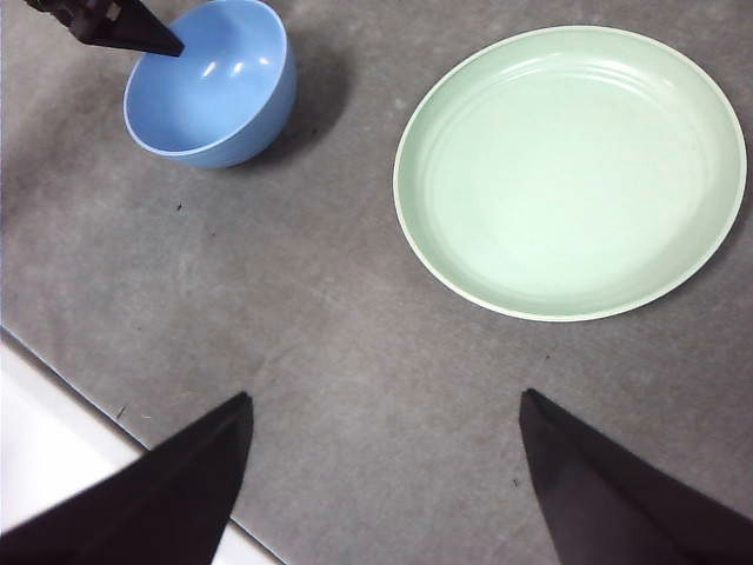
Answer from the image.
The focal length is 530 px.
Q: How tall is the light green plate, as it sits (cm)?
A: 2.5 cm
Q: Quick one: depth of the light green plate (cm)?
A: 33.7 cm
